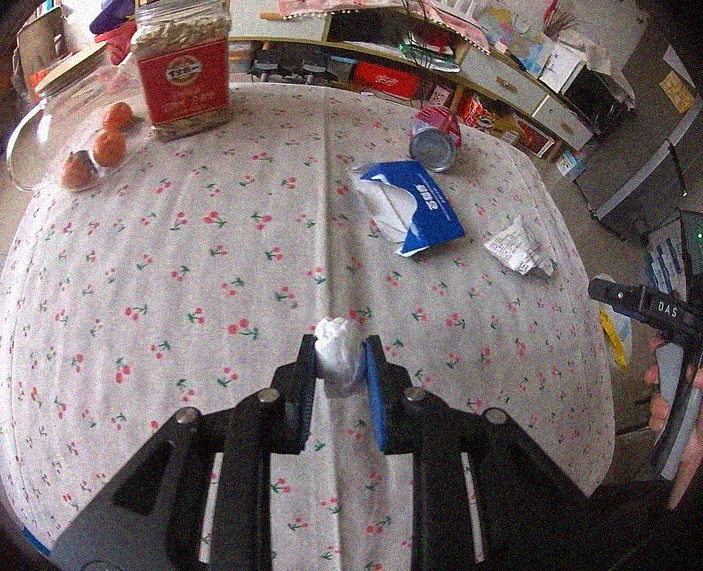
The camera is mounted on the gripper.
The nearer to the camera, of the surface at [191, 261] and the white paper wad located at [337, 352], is the white paper wad located at [337, 352].
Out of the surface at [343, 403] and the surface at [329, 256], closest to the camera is the surface at [343, 403].
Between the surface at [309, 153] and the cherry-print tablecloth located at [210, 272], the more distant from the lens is the surface at [309, 153].
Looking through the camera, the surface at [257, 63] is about 72.8 cm away.
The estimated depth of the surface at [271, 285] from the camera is 17.4 cm.
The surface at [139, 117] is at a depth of 21.2 cm.
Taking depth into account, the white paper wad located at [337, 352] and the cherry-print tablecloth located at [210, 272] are 11.0 cm apart.
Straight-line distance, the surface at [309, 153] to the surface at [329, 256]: 10.9 cm.
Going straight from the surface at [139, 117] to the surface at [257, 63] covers 78.4 cm.
